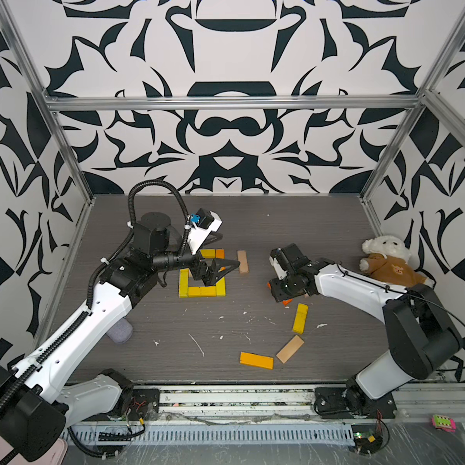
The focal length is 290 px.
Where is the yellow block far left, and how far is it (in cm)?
(183, 286), 94.3 cm
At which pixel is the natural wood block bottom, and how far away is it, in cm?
(291, 348), 83.9 cm
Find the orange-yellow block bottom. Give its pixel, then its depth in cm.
(255, 360), 82.0 cm
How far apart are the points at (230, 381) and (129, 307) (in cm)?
44.3
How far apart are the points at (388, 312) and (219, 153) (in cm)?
81.8
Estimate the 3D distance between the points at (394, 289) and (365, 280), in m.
0.059
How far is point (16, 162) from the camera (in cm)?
83.3
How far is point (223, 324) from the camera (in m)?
0.896
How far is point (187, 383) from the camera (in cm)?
81.0
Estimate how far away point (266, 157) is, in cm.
113.8
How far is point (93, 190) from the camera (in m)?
1.256
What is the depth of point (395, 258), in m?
0.951
